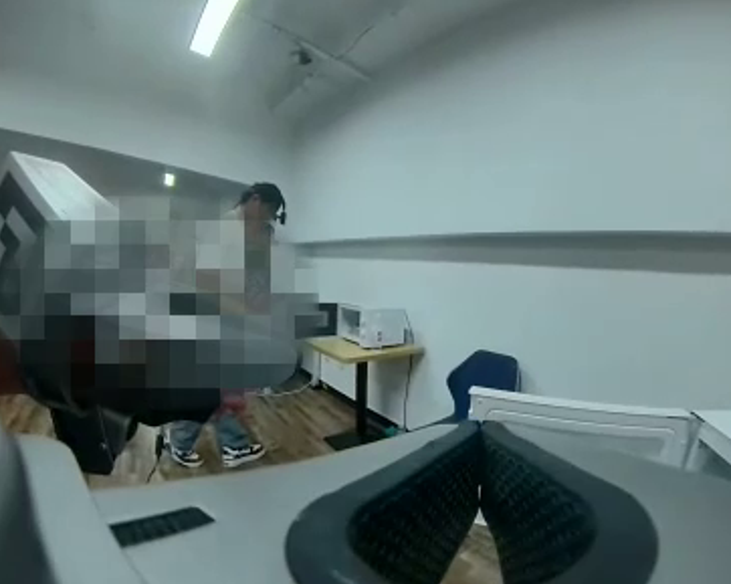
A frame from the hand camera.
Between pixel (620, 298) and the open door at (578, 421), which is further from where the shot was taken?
pixel (620, 298)
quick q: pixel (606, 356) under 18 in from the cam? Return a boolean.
false
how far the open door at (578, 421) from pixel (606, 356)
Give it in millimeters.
approx. 1069 mm
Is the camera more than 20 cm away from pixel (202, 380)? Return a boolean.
false
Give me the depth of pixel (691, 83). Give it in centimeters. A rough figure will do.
approx. 62 cm
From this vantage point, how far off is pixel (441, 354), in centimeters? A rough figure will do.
approx. 193 cm
